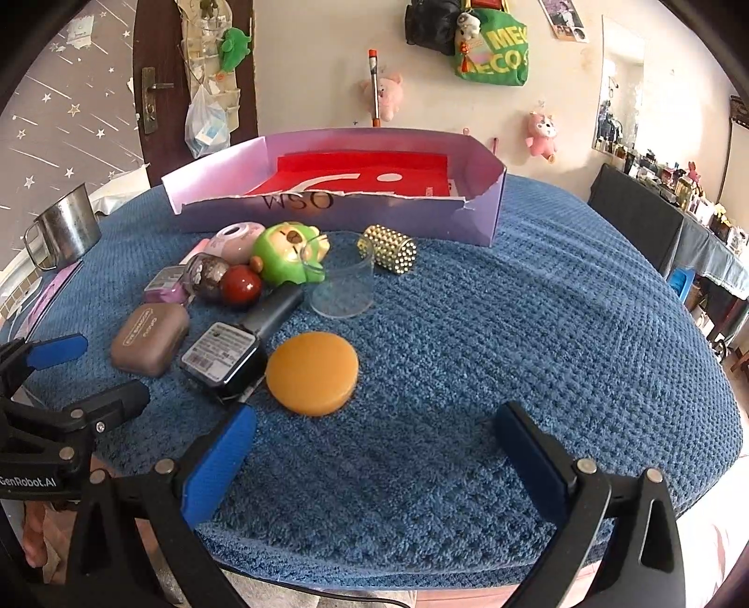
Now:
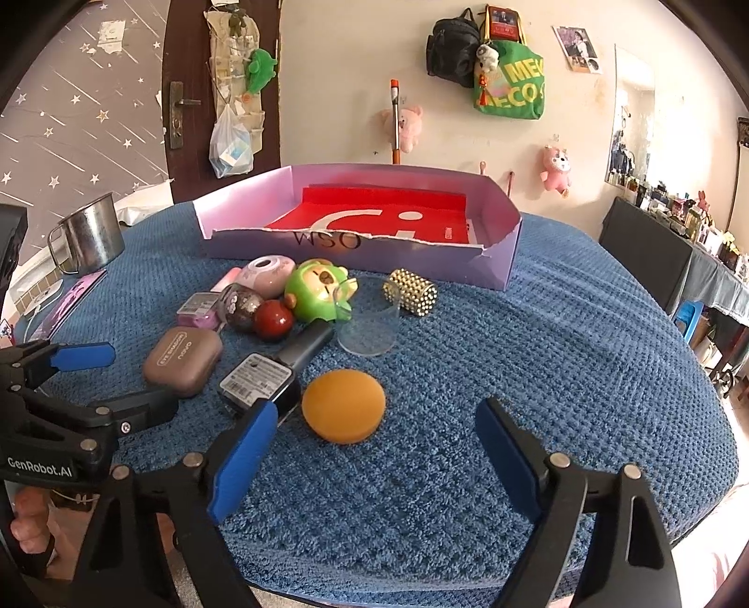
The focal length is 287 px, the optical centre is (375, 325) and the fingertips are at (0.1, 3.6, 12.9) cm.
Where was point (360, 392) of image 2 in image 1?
[332, 358]
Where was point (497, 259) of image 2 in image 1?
[481, 212]
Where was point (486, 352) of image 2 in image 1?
[473, 309]
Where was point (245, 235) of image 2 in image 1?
[214, 205]
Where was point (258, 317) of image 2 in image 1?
[224, 284]
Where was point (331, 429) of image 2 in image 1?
[301, 400]
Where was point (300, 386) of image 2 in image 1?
[267, 354]
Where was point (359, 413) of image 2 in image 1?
[331, 381]
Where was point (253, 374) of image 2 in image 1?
[215, 344]
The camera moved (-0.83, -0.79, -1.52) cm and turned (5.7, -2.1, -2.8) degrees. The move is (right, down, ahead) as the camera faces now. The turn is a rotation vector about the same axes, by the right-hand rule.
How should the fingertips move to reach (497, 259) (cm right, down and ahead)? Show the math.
Same point in image 1: (481, 212)
Lens distortion: too large to triangulate
Depth by eye ≈ 21.2 cm
Right of the camera ≈ 9.9 cm
Down from the camera ≈ -5.3 cm
From the fingertips = (right, down, depth) - fingertips = (9.9, -5.3, 21.2) - (0.1, 3.6, 12.9) = (9.8, -8.9, 8.3) cm
Between the fingers? no
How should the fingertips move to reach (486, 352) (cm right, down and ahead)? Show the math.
Same point in image 1: (473, 309)
Lens distortion: small
With the camera's turn undone = (473, 309) rotated by (-5.7, 2.1, 2.8) degrees = (485, 343)
Parallax in y = 343 - 352 = -9 px, too small to triangulate
Depth by eye ≈ 17.5 cm
Right of the camera ≈ 7.2 cm
Down from the camera ≈ 1.8 cm
From the fingertips = (right, down, depth) - fingertips = (7.2, 1.8, 17.5) - (0.1, 3.6, 12.9) = (7.1, -1.8, 4.6) cm
Between the fingers? no
